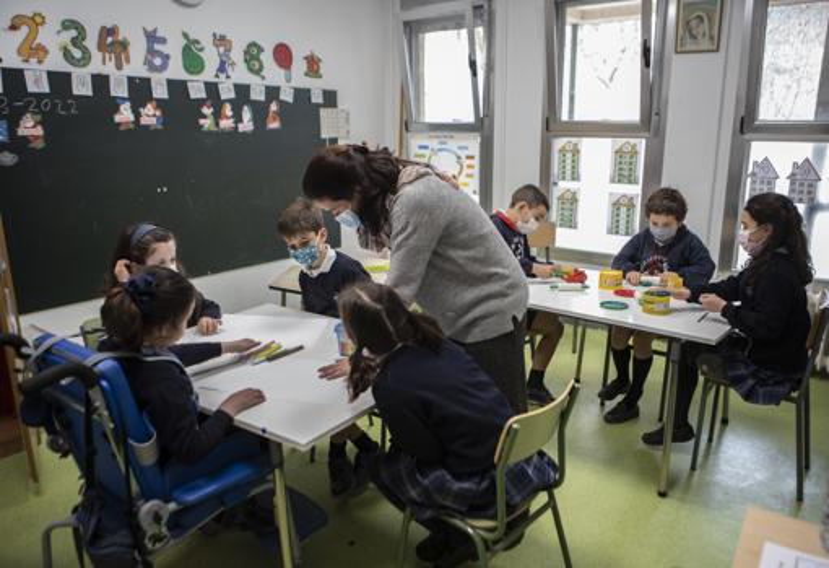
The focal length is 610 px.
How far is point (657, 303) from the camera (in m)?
2.621
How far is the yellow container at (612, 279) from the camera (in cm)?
307.4
